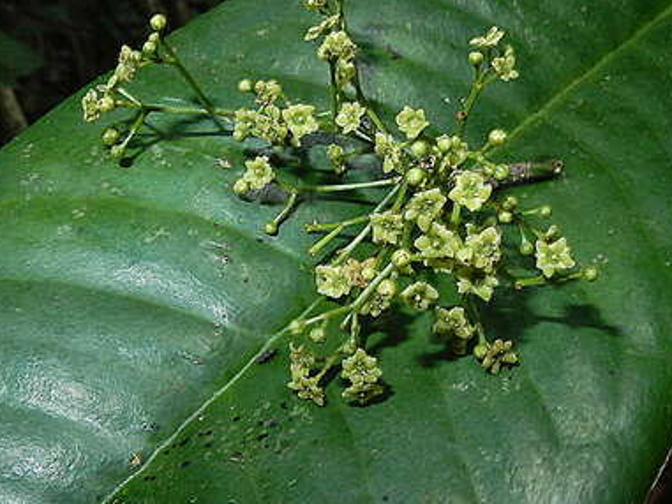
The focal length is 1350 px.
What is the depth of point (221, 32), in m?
0.25
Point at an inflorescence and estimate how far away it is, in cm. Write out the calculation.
Location: (406, 217)
Edge pixels: (156, 16), (515, 355)
Apparent span = √((515 - 156)² + (355 - 16)²) = 494 px
Physical span ≈ 8.0 cm
Distance from the camera = focal length · physical span / apparent span = 1350 · 8.0 / 494 = 21.9 cm
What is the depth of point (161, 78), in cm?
24.3
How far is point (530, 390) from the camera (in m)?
0.21
